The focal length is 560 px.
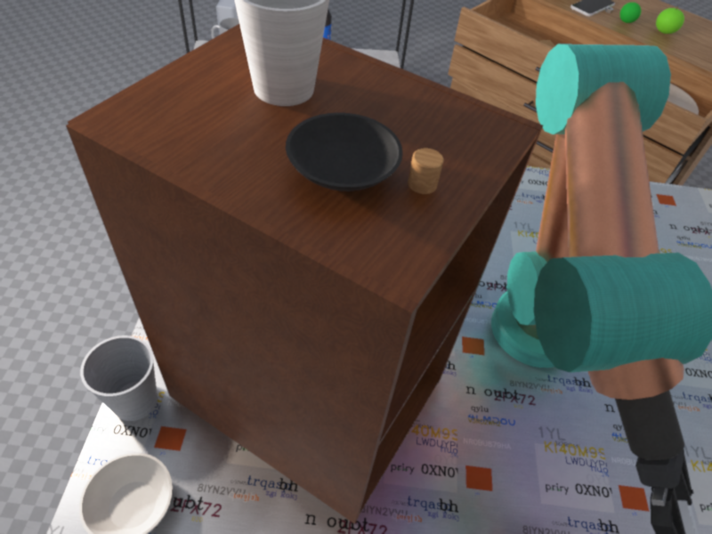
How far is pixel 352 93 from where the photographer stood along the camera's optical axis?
490 mm

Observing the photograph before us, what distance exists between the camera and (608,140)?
589mm

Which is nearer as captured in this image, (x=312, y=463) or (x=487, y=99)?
(x=312, y=463)

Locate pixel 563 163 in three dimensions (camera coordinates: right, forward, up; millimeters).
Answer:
(266, 709, 132)

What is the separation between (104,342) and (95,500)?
190 millimetres

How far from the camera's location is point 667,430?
0.518m

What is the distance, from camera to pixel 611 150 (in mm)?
579

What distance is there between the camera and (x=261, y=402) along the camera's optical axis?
0.591 metres

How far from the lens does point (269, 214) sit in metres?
0.387

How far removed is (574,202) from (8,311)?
1.566 metres

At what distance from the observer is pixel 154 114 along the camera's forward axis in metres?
0.449

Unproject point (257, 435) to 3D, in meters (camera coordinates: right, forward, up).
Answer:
(-0.119, 0.672, -0.204)

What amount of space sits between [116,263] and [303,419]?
1342mm

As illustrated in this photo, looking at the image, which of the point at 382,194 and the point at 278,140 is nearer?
the point at 382,194

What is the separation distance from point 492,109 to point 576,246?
0.164 metres

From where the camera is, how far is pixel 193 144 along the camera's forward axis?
1.405 feet

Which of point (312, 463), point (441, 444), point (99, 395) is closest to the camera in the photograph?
point (312, 463)

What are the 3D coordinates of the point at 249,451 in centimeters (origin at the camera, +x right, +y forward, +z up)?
(-14.1, 73.6, -24.5)

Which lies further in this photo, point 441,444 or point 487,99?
point 487,99

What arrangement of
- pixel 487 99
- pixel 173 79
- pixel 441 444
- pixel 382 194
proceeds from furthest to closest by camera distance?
pixel 487 99 → pixel 441 444 → pixel 173 79 → pixel 382 194

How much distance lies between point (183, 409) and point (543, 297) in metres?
0.504

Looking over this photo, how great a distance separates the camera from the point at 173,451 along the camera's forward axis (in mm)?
728

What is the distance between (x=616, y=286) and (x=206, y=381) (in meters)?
0.448
